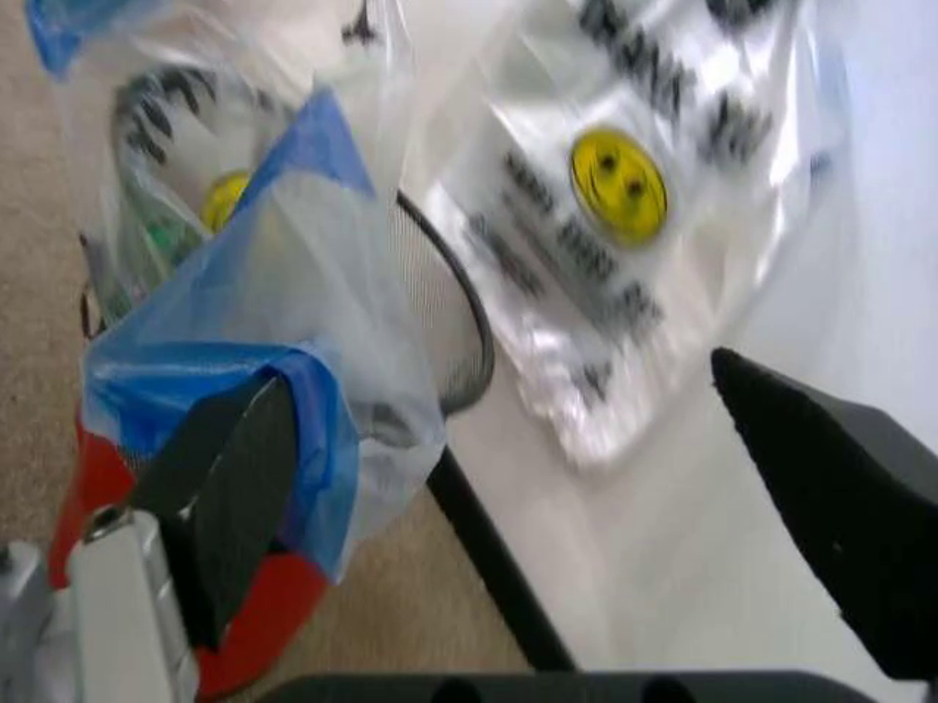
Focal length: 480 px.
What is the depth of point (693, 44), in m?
0.45
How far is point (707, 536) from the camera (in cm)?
46.6
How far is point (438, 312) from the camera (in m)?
0.37
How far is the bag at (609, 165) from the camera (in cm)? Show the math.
Actual span: about 32.3 cm
Edges: (479, 61), (760, 285)
Span in the image = sqrt((760 - 479)^2 + (285 - 61)^2) = 359 px
Depth = focal length * actual span / span in the image = 480 * 32.3 / 359 = 43.2 cm
